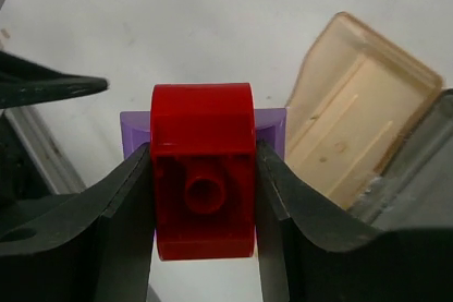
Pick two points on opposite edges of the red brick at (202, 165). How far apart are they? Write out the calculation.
Actual span ≈ 5.6 cm
Edges: (202, 83), (204, 258)
Span in pixels = √((204 − 202)² + (258 − 83)²) = 175 px
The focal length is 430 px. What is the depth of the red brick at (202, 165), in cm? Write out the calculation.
Depth = focal length × actual span ÷ span in pixels = 430 × 5.6 ÷ 175 = 13.8 cm
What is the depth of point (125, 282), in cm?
9.4
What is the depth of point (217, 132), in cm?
12.9
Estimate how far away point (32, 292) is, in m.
0.052
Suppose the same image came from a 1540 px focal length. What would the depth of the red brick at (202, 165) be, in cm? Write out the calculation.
Depth = focal length × actual span ÷ span in pixels = 1540 × 5.6 ÷ 175 = 49.3 cm
